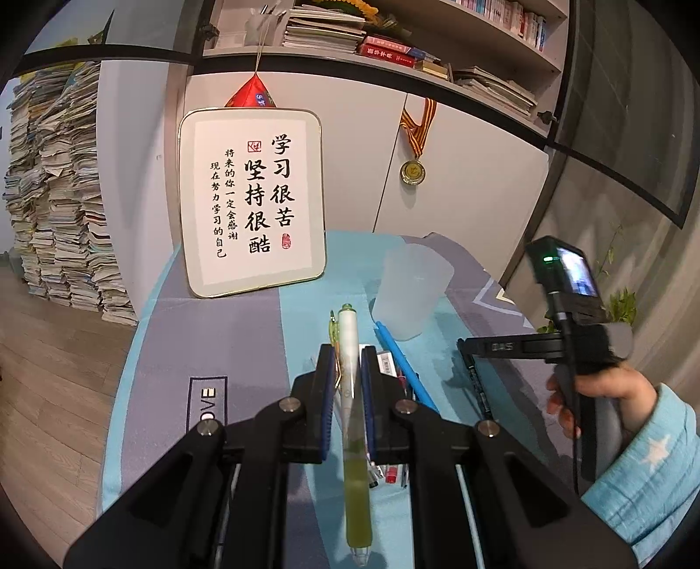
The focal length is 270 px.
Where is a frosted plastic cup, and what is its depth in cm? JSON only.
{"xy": [416, 275], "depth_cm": 26.2}
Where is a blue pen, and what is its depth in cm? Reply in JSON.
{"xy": [387, 340], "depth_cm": 29.3}
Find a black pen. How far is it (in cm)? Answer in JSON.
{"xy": [470, 362], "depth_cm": 30.6}
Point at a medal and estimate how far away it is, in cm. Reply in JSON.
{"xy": [411, 170], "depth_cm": 61.1}
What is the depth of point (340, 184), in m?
0.629
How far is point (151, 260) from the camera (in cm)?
59.2
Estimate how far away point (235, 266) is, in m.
0.314
